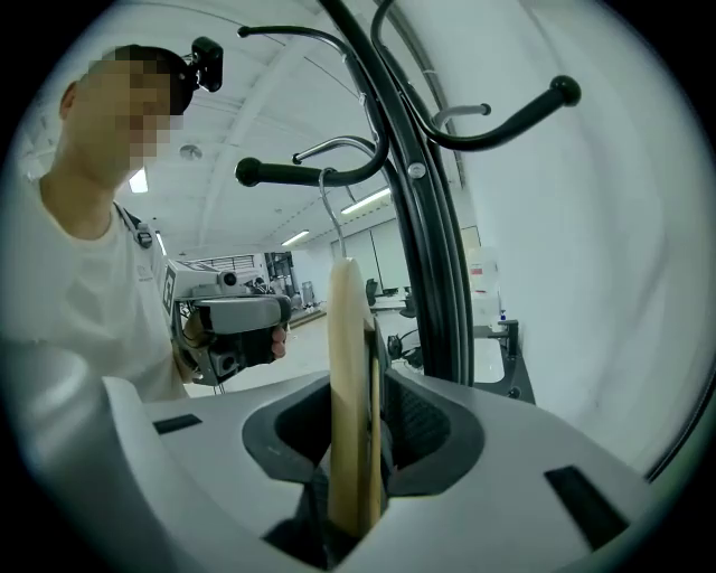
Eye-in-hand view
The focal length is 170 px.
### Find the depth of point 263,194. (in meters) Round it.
It's 2.5 meters away.

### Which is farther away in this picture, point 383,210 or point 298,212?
Point 383,210 is further away.

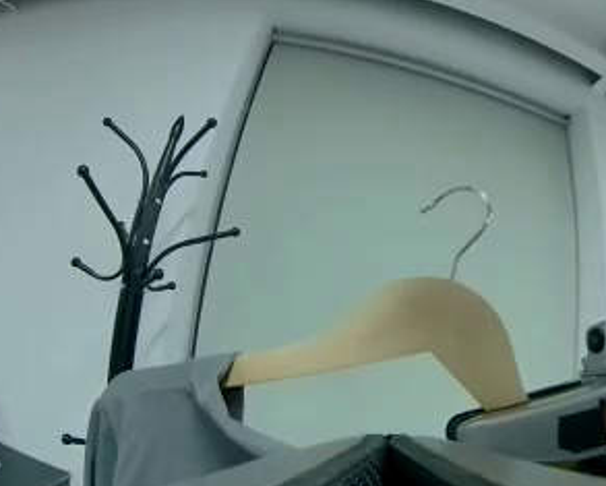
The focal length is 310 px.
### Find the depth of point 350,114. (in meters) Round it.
It's 1.3 meters away.

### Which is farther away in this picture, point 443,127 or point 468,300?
Point 443,127 is further away.

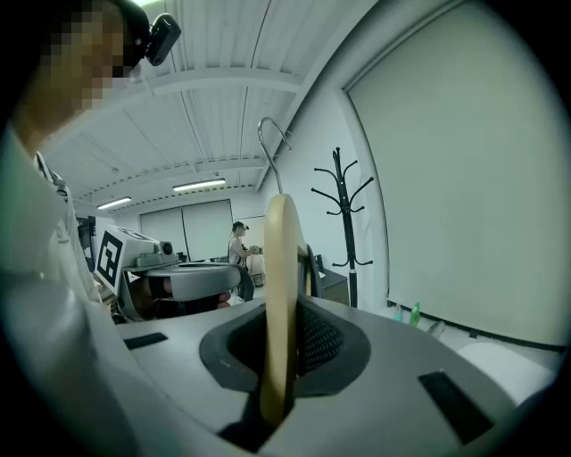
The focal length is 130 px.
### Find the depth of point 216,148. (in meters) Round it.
It's 2.2 meters away.

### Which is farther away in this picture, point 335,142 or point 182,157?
Point 182,157 is further away.

